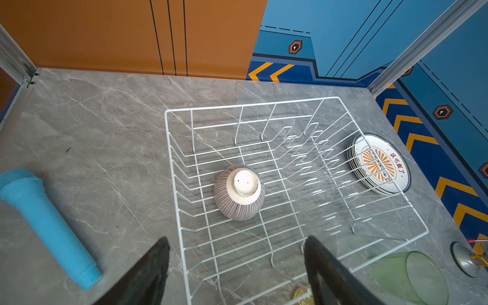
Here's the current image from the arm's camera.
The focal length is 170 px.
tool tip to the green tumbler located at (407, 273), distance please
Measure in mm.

404mm, roughly.

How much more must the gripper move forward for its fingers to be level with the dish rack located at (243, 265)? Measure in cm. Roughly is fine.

Looks like 14cm.

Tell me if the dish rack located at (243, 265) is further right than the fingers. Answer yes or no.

Yes

